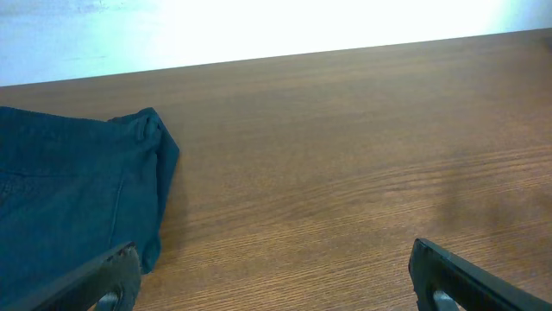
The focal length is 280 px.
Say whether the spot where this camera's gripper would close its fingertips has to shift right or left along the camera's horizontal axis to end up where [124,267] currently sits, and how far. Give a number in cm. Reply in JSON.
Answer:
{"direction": "left", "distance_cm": 4.6}

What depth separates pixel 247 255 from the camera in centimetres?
26.0

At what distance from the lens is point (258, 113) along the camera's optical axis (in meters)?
0.44

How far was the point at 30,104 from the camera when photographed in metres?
0.47

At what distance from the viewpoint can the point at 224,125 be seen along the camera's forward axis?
41.6 cm

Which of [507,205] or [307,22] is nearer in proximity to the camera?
[507,205]

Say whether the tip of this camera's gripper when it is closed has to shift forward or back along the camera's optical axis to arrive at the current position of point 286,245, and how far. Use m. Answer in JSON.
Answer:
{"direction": "forward", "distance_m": 0.172}

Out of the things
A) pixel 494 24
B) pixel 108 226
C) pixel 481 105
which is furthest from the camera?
pixel 494 24

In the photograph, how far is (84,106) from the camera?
0.46m

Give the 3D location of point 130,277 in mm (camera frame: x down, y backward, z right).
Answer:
(39, -89, -47)

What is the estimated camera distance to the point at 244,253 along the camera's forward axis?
0.857ft

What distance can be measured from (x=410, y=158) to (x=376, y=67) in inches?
10.77

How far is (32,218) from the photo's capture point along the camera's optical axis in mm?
244

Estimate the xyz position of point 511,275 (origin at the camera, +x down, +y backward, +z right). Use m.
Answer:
(0.104, -0.243, 0.206)

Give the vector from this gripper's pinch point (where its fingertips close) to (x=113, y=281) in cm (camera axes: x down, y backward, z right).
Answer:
(0.2, 1.5, -4.6)

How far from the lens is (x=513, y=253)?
258mm

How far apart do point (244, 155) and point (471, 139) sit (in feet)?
1.03

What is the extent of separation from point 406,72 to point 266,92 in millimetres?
285

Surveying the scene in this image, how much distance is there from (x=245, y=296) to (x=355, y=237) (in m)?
0.12

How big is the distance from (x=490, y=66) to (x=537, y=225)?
41.5 centimetres

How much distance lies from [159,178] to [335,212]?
0.20 m

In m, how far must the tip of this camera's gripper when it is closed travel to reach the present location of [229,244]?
0.19

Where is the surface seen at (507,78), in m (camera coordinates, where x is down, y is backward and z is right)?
(-0.147, -0.524, 0.436)

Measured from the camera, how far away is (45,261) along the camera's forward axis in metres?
0.21

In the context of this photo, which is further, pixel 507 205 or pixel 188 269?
pixel 507 205

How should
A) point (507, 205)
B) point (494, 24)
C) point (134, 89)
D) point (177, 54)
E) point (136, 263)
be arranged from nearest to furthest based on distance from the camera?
point (136, 263) < point (507, 205) < point (134, 89) < point (177, 54) < point (494, 24)

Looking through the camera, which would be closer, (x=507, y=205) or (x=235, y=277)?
(x=235, y=277)
